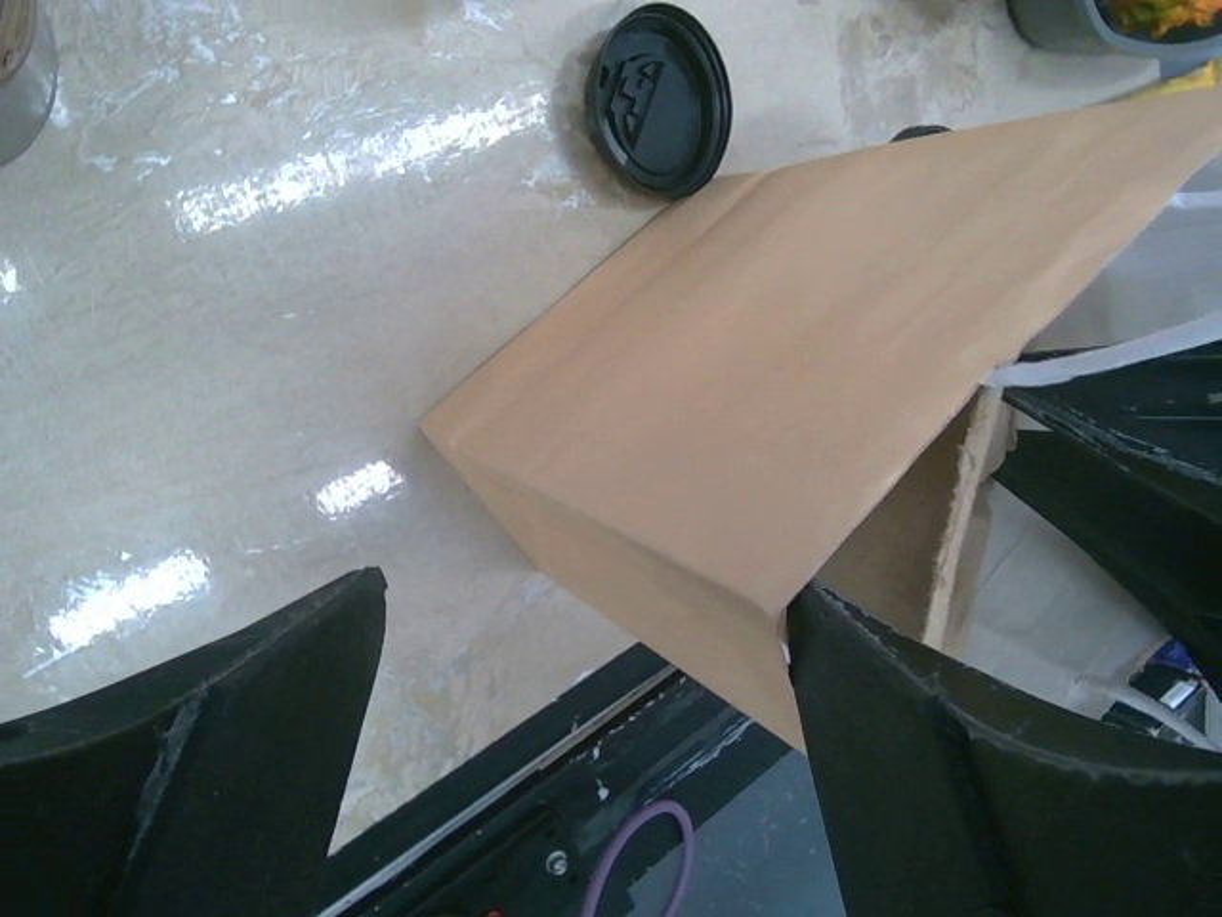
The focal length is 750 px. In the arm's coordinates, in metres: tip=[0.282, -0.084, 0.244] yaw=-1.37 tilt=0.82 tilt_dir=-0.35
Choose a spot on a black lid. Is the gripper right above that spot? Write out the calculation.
Black lid: at (659, 109)
Spot straight below the gripper: (352, 442)
Gap right in the image ≈ 0.161 m
Gap up in the image ≈ 0.168 m
Image right, in the arm's axes = (cos(yaw), sin(yaw)) = (cos(-1.37), sin(-1.37)) = (0.199, -0.980)
Image up, in the arm's axes = (-sin(yaw), cos(yaw)) = (0.980, 0.199)
Move = gap right × image right + gap up × image up = 0.161 × (0.199, -0.980) + 0.168 × (0.980, 0.199) = (0.197, -0.124) m
New position = tip + move = (0.282, -0.084) + (0.197, -0.124) = (0.479, -0.208) m
Distance to move = √(0.197² + (-0.124)²) = 0.233 m
Lined up (within 0.02 m)? 0.233 ≥ 0.02, so no
